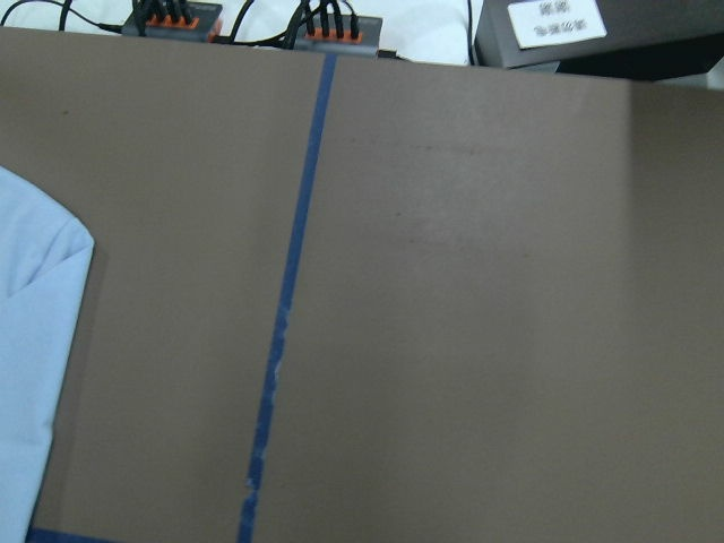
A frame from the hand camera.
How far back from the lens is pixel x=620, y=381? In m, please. 0.369
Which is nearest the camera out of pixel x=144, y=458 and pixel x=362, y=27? pixel x=144, y=458
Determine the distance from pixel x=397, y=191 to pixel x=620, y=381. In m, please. 0.213
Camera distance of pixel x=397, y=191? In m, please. 0.412
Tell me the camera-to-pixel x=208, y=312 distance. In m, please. 0.395
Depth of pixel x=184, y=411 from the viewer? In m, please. 0.378
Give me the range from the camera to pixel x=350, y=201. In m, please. 0.411
